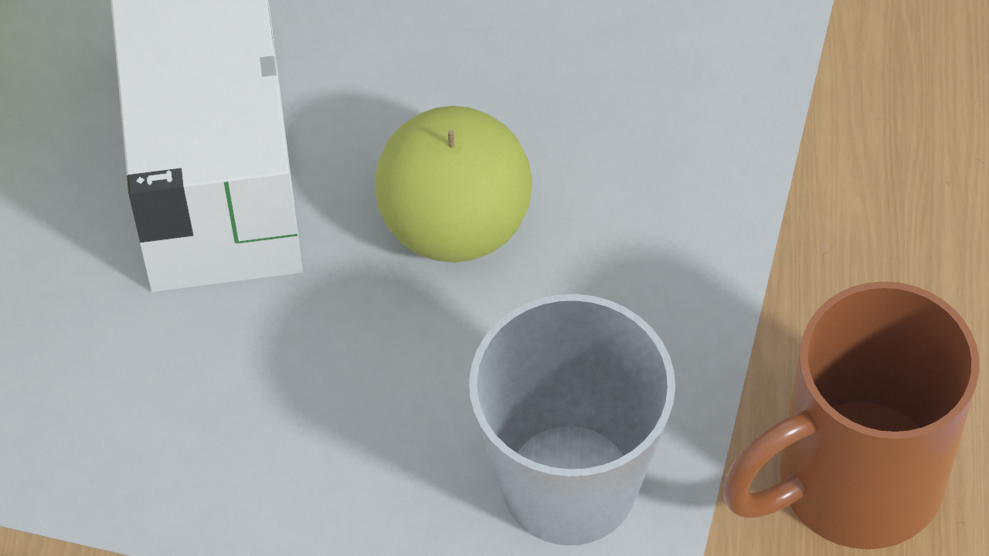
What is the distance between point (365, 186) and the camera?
1.242 meters

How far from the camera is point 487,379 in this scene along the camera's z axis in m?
1.110

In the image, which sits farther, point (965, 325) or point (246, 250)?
point (246, 250)

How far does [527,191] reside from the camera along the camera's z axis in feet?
3.920

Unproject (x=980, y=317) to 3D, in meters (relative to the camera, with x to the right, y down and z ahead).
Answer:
(0.208, 0.017, 1.206)

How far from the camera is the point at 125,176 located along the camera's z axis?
1246mm

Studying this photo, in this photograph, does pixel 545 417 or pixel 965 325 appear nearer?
pixel 965 325

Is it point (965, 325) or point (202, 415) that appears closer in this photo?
point (965, 325)

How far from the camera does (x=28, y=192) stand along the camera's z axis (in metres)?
1.243

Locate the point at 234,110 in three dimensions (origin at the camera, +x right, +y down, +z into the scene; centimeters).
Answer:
(-10.7, -6.9, 116.5)

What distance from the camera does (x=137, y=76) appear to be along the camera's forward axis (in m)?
1.174

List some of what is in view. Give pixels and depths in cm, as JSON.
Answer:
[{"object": "box", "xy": [205, 140], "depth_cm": 115.7}]

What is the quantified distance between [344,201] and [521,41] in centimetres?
11.5

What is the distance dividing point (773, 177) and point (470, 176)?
0.149m

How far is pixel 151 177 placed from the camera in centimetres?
114.9

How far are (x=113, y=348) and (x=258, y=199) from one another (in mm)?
99

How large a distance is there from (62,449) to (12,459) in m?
0.021

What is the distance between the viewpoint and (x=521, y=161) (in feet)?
3.914
